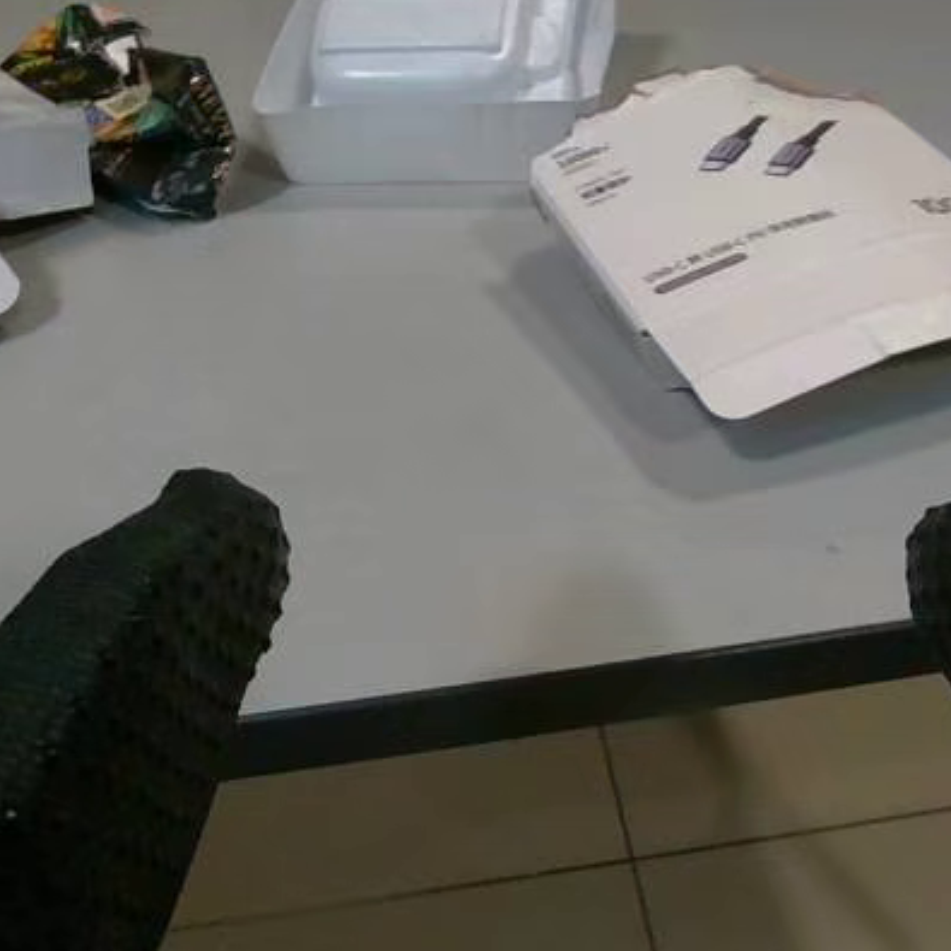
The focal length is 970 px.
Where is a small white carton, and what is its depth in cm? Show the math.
Pixel: (485, 34)
Edges: (282, 27), (612, 27)
Span in pixels = 612 - 282 = 330 px
Real span ≈ 10.8 cm
Depth = focal length * real span / span in pixels = 970 * 10.8 / 330 = 31.7 cm
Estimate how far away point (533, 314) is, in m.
0.250
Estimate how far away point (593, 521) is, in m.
0.190
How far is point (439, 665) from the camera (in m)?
0.164
